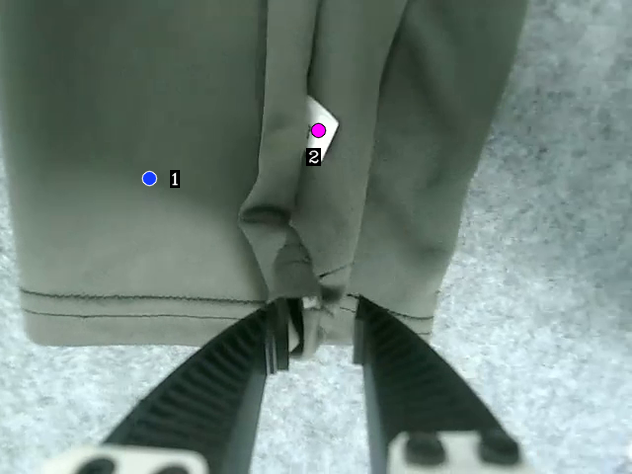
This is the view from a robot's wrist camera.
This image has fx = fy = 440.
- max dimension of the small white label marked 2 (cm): 1.7
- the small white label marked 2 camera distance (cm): 14.0
